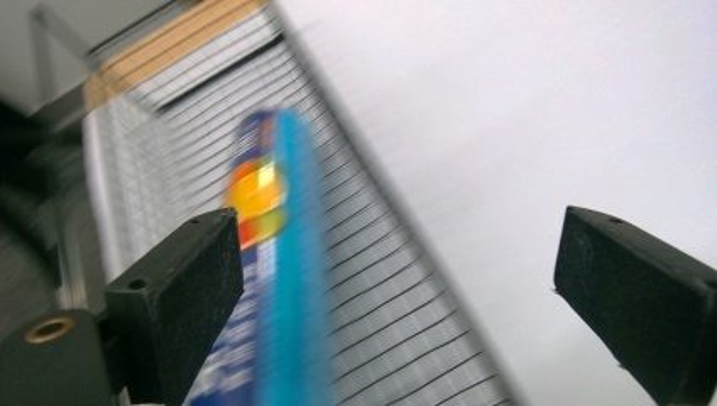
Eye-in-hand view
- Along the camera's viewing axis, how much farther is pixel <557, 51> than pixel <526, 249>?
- My estimate is 4cm.
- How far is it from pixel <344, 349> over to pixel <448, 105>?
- Somewhere around 19cm.
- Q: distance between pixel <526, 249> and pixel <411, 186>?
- About 8cm.
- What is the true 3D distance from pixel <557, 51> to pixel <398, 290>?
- Close to 21cm.
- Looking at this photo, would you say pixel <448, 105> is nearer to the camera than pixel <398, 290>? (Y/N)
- N.
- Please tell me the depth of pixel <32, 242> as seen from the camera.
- It's roughly 125cm from the lens.
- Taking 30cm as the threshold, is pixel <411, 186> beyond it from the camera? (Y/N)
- N.
